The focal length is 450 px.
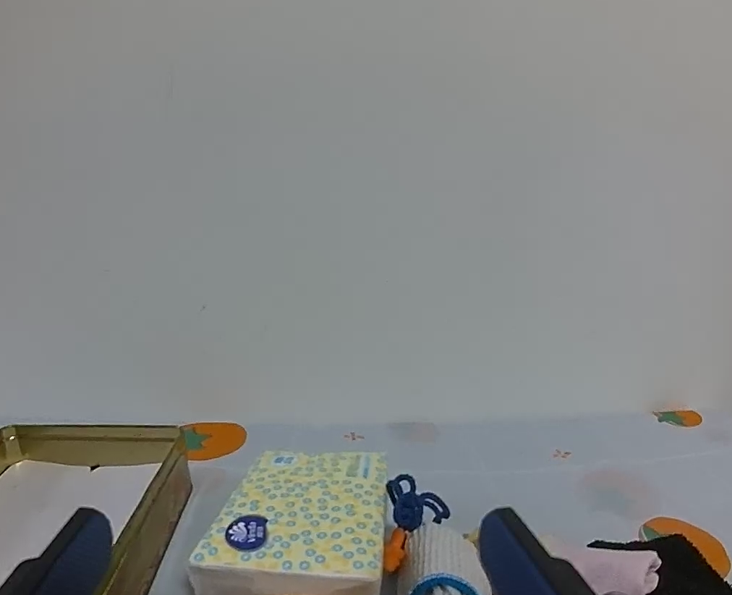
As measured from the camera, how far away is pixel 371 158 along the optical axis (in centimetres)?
39.2

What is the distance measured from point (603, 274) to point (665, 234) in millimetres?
108

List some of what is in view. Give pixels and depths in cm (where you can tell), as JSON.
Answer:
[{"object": "open gold rectangular tin", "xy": [32, 514], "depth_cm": 22.6}, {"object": "white rolled cloth", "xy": [441, 590], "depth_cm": 15.9}, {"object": "black cloth", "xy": [683, 575]}, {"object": "table", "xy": [560, 470], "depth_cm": 34.8}, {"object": "pink cloth", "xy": [622, 572]}, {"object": "yellow dotted tissue pack", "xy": [300, 536], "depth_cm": 18.1}]

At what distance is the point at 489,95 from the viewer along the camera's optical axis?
0.385 metres

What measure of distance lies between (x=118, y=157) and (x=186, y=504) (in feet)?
1.093

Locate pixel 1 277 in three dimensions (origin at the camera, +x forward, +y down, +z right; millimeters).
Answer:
(384, -45, -409)

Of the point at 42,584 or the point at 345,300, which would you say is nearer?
the point at 42,584

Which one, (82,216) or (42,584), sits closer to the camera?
(42,584)

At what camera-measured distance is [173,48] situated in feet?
1.206

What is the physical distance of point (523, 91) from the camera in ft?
1.263

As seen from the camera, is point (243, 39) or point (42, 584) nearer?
point (42, 584)

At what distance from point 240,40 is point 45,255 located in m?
0.301

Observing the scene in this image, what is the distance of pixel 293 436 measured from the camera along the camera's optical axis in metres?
0.412

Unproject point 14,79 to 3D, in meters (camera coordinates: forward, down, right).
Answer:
(0.355, -0.288, -0.386)

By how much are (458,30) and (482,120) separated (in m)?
0.099

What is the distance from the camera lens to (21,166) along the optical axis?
0.369 m

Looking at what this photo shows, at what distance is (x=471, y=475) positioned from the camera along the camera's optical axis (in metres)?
0.342

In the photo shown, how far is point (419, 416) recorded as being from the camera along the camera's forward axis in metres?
0.437
